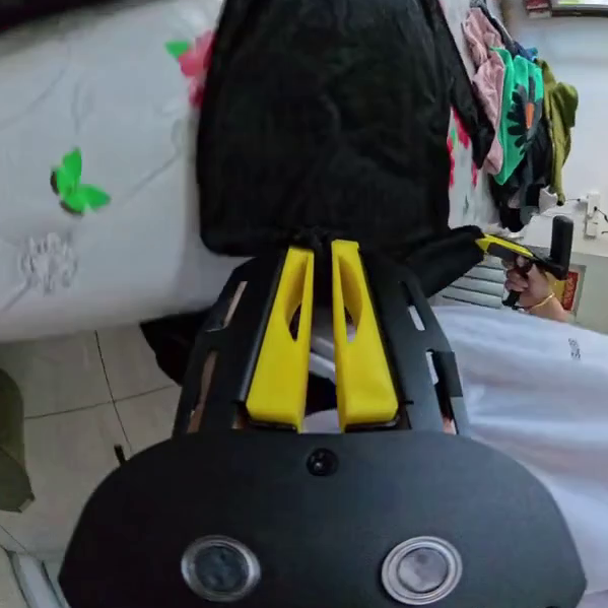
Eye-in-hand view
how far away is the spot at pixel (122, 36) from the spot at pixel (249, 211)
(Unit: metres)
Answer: Around 0.165 metres, point to point.
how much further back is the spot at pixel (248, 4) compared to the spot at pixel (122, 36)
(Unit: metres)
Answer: My estimate is 0.041 metres.
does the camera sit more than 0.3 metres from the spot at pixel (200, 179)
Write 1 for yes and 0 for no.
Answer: 0
